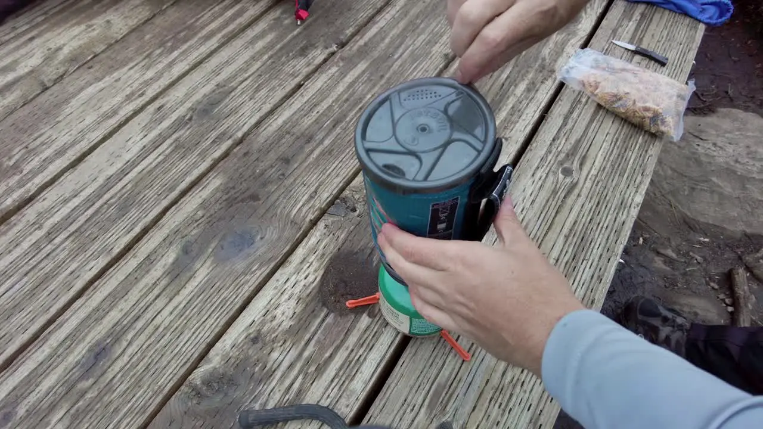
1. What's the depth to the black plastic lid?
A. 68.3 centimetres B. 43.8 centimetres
B.
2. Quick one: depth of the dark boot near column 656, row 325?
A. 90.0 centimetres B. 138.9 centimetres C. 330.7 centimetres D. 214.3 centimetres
A.
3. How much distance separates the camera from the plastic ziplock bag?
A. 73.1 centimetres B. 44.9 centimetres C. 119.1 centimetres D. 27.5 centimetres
A.
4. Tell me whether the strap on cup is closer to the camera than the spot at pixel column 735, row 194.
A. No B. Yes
B.
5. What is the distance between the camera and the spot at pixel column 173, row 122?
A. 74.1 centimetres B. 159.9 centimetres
A.
